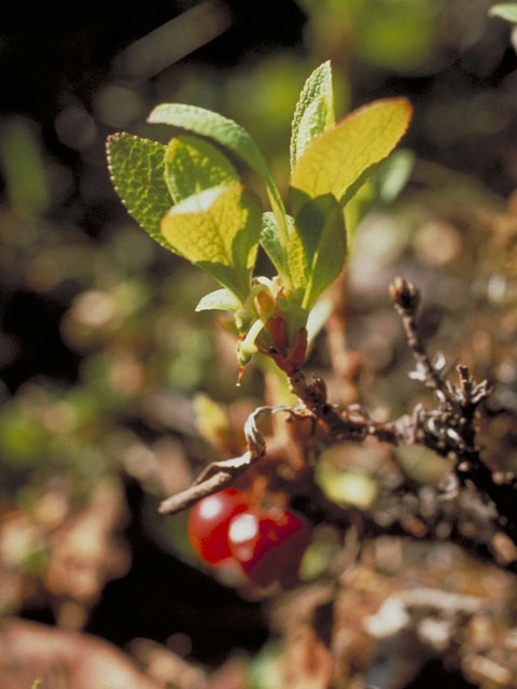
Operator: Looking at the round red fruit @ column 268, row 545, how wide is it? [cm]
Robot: 1.0 cm
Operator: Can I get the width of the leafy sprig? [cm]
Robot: 2.8 cm
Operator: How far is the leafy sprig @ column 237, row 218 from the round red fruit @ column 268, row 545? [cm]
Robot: 4.8 cm
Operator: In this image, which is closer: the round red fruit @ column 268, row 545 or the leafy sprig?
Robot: the leafy sprig
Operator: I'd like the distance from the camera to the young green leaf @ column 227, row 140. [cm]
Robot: 10.0 cm
